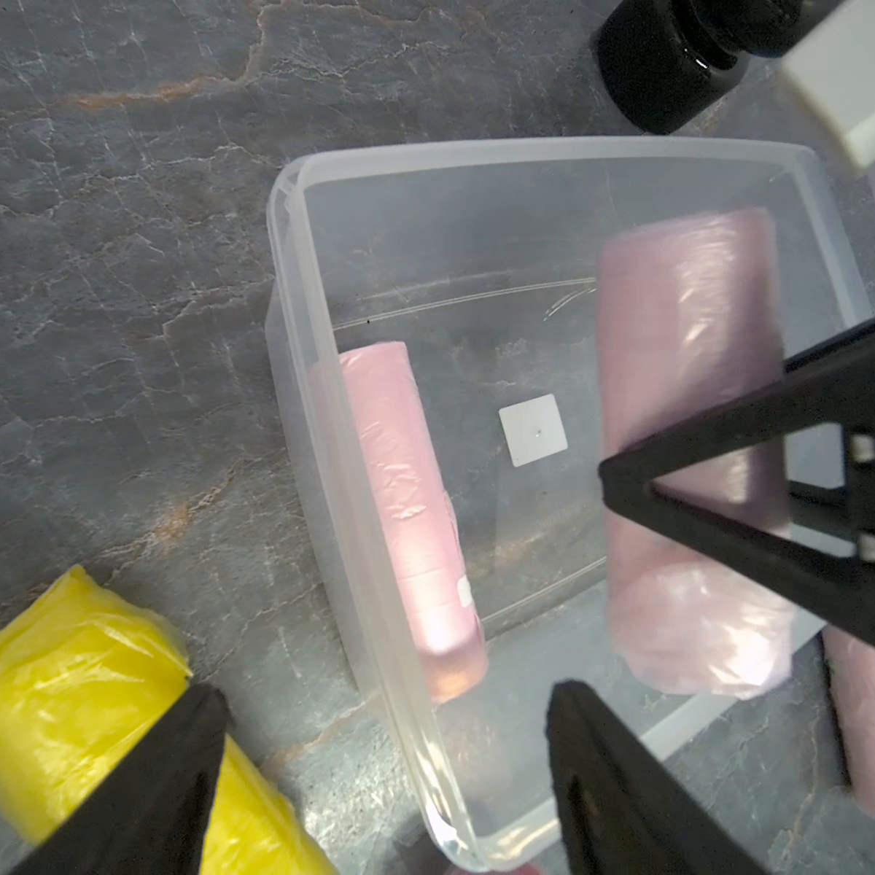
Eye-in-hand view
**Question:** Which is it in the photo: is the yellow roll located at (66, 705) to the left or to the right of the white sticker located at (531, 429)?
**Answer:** Left

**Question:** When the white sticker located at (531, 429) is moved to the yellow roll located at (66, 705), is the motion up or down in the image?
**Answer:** Down

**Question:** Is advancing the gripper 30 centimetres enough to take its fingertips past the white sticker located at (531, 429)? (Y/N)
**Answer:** Y

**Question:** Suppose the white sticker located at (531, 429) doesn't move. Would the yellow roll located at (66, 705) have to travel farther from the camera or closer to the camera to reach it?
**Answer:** Farther

